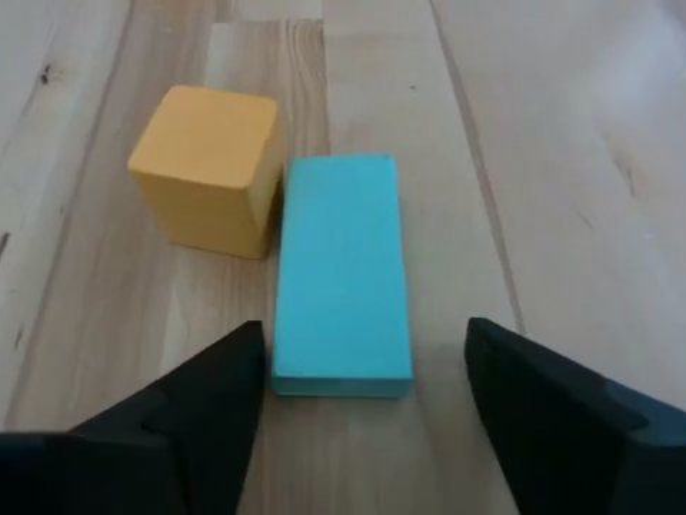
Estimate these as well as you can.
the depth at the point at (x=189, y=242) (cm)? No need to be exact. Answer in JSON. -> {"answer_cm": 12}
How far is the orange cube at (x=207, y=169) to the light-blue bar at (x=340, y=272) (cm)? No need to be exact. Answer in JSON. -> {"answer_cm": 4}
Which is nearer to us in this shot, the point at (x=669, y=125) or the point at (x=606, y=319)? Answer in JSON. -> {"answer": "point at (x=606, y=319)"}
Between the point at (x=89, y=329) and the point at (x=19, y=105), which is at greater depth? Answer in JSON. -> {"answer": "point at (x=19, y=105)"}
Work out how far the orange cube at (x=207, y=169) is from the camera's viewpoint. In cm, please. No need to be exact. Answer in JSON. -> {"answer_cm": 10}
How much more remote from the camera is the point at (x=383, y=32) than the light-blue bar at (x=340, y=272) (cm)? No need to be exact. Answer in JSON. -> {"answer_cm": 7}
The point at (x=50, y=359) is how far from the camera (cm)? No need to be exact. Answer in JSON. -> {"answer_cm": 11}
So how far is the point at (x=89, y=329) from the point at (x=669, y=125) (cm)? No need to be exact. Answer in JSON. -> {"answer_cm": 18}
